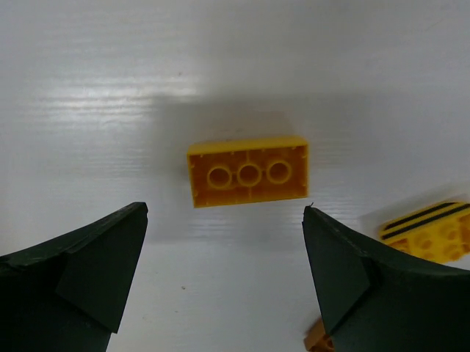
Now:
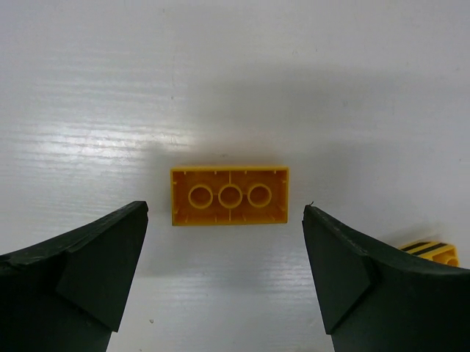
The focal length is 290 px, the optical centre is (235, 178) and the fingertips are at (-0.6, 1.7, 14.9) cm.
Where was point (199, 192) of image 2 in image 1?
[217, 173]
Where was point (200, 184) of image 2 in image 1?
[218, 165]
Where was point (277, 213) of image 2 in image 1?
[298, 189]
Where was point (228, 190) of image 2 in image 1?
[246, 169]
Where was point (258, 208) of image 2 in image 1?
[278, 185]
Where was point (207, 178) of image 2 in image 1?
[224, 158]
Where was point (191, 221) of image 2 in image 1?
[212, 202]
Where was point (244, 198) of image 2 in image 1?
[263, 176]
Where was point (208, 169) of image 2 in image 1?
[225, 150]
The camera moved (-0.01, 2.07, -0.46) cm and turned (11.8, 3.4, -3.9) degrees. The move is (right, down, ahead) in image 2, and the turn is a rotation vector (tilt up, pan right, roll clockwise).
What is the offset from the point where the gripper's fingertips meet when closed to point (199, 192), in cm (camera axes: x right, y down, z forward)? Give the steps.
In image 1: (217, 173)
Lens distortion: small
With the camera's turn undone = (217, 173) rotated by (-11.8, -3.4, 3.9) degrees = (197, 232)
Parallax in y = 232 - 192 = 40 px
Pixels from centre = 232 - 178 = 54 px
Depth = (focal length * move down - pixels from centre * move ahead) / parallax = (290 * 2.07 - 54 * (-0.46)) / 40 = (600.3 - (-24.84)) / 40 = 625.14 / 40 = 15.6 cm
Right of the camera = (x - centre x) * depth / focal length = (199 - 235) * 15.6 / 290 = -1.9 cm
Down from the camera = (y - centre y) * depth / focal length = (192 - 178) * 15.6 / 290 = 0.8 cm
From the fingertips = (right, down, depth) - fingertips = (-1.9, 0.8, 15.6) - (-0.6, 1.7, 14.9) = (-1.3, -0.9, 0.7) cm
Between the fingers? maybe
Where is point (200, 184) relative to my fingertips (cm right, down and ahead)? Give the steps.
In image 1: (218, 165)
Lens distortion: small
With the camera's turn undone = (218, 165) rotated by (-11.8, -3.4, 3.9) degrees = (199, 223)
Parallax in y = 223 - 184 = 39 px
Pixels from centre = 223 - 178 = 45 px
Depth = (focal length * move down - pixels from centre * move ahead) / parallax = (290 * 2.07 - 45 * (-0.46)) / 39 = (600.3 - (-20.7)) / 39 = 621 / 39 = 15.9 cm
Right of the camera = (x - centre x) * depth / focal length = (200 - 235) * 15.9 / 290 = -1.9 cm
Down from the camera = (y - centre y) * depth / focal length = (184 - 178) * 15.9 / 290 = 0.3 cm
From the fingertips = (right, down, depth) - fingertips = (-1.9, 0.3, 15.9) - (-0.6, 1.7, 14.9) = (-1.3, -1.4, 1.0) cm
Between the fingers? no
